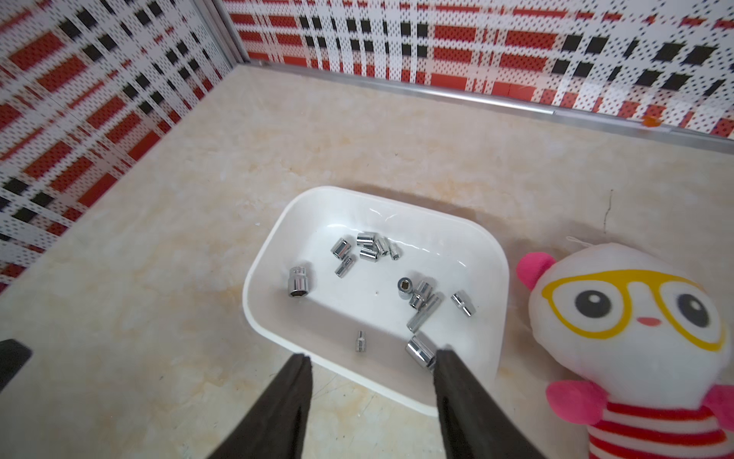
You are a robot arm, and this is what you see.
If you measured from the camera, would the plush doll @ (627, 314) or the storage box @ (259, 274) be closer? the plush doll
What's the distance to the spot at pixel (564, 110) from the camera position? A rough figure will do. ~17 inches
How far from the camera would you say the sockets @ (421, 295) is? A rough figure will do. ~11 inches
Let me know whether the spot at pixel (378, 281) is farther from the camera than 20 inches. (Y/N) N
